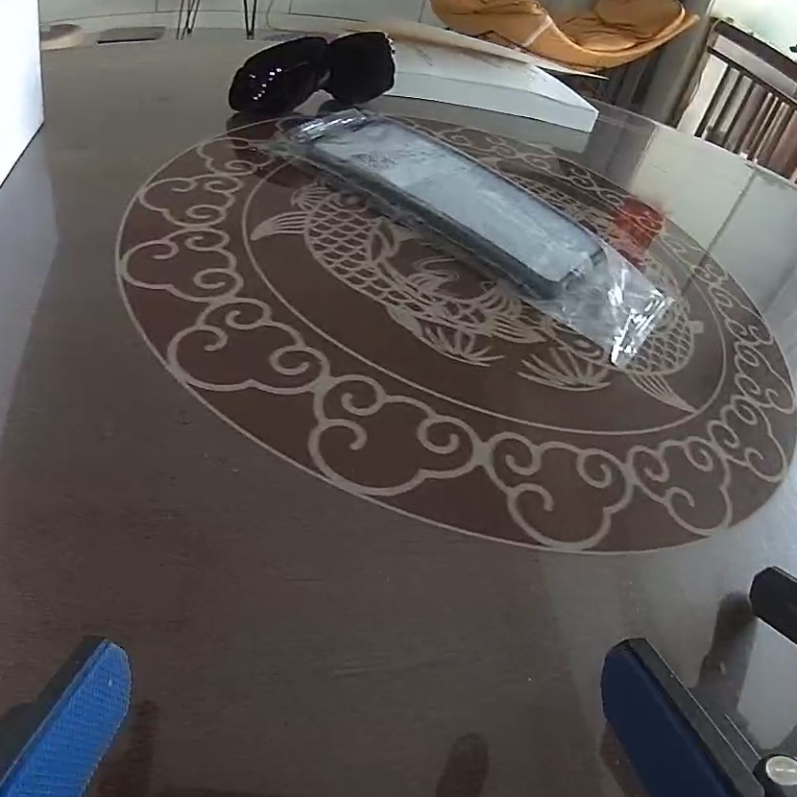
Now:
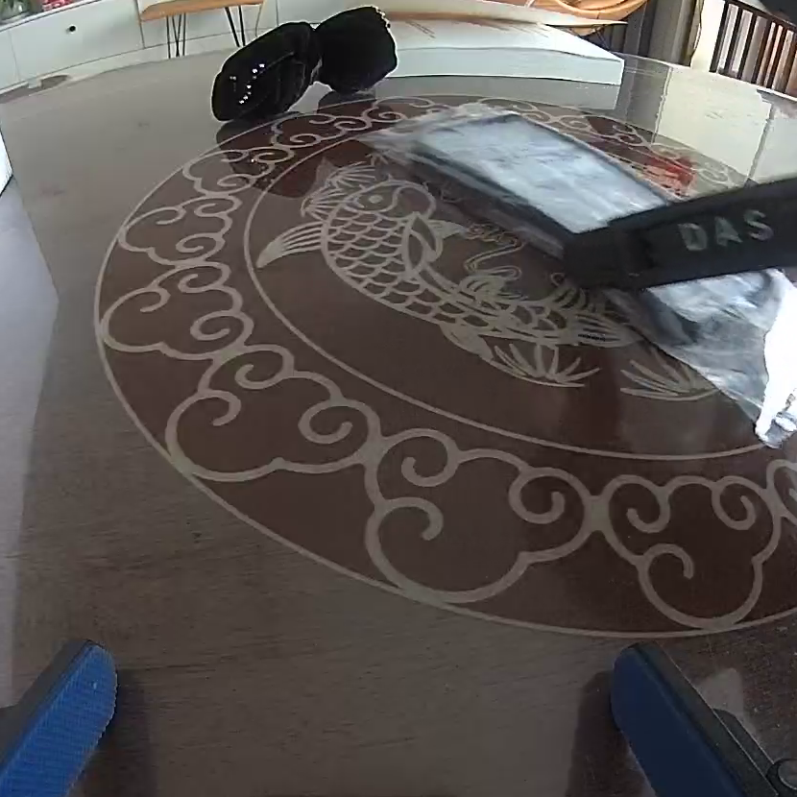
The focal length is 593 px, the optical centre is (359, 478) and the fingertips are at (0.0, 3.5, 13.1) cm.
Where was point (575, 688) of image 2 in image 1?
[449, 569]
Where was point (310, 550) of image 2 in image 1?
[266, 443]
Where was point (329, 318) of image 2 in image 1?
[302, 286]
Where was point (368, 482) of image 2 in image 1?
[315, 405]
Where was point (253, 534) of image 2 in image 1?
[225, 426]
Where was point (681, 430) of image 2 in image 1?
[560, 409]
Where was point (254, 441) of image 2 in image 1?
[235, 365]
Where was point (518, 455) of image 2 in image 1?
[429, 405]
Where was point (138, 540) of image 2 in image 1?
[137, 419]
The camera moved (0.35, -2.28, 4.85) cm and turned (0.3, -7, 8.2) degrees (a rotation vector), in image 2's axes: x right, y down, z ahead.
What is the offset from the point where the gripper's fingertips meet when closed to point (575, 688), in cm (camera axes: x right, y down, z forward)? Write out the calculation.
In image 1: (449, 569)
Lens distortion: too large to triangulate
Depth by eye ≈ 11.1 cm
Right of the camera ≈ 4.4 cm
Down from the camera ≈ 4.3 cm
From the fingertips = (right, down, depth) - fingertips = (4.4, 4.3, 11.1) - (0.0, 3.5, 13.1) = (4.4, 0.8, -2.0) cm
Between the fingers? maybe
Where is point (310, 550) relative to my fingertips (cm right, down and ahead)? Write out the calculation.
In image 1: (266, 443)
Lens distortion: small
With the camera's turn undone = (266, 443) rotated by (-0.3, 7, -8.2) degrees = (335, 455)
Shift in y = 455 - 550 = -95 px
Pixels from centre = 455 - 478 = -23 px
Depth = (focal length * move down - pixels from centre * move ahead) / shift = (593 * (-2.28) - (-23) * 4.85) / (-95) = (-1352.04 - (-111.55)) / (-95) = -1240.49 / (-95) = 13.1 cm
Right of the camera = (x - centre x) * depth / focal length = (310 - 359) * 13.1 / 593 = -1.1 cm
Down from the camera = (y - centre y) * depth / focal length = (550 - 478) * 13.1 / 593 = 1.6 cm
From the fingertips = (right, down, depth) - fingertips = (-1.1, 1.6, 13.1) - (0.0, 3.5, 13.1) = (-1.1, -1.9, 0.0) cm
Between the fingers? maybe
